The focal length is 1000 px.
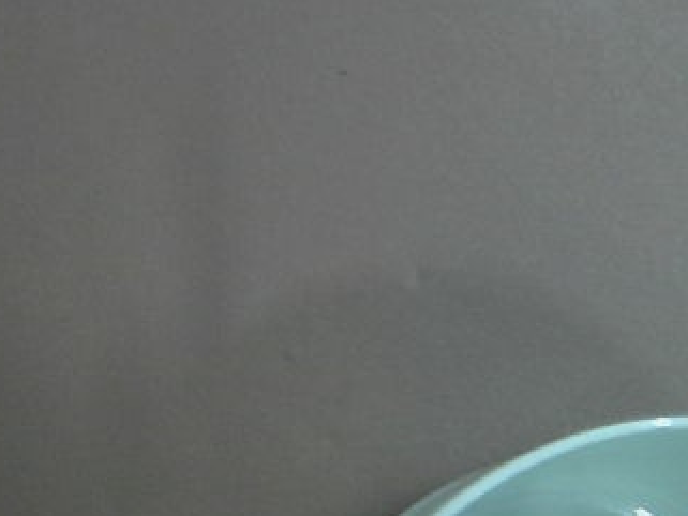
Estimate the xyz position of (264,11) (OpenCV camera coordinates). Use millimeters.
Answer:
(-15, -46, 187)

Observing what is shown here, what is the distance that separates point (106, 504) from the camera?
171mm

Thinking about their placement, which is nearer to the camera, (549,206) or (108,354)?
(108,354)

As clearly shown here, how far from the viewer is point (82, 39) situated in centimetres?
17.8

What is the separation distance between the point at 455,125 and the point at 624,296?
0.05 meters

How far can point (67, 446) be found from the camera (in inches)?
6.71

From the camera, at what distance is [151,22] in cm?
18.2

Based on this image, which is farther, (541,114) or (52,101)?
(541,114)

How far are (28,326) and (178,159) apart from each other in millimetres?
41

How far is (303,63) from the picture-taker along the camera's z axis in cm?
18.8

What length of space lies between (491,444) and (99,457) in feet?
0.24

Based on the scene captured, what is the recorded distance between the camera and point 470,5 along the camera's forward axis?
0.20m

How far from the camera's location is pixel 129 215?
17.7cm

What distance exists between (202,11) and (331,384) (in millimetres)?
73

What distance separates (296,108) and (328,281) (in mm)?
33

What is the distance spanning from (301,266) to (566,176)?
5.5 centimetres

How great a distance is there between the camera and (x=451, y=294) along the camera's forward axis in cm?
19.1

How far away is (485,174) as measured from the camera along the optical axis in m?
0.20

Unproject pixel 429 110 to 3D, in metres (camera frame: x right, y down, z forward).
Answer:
(0.016, -0.028, 0.193)

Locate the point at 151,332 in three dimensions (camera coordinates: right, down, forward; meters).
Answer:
(-0.034, 0.013, 0.176)
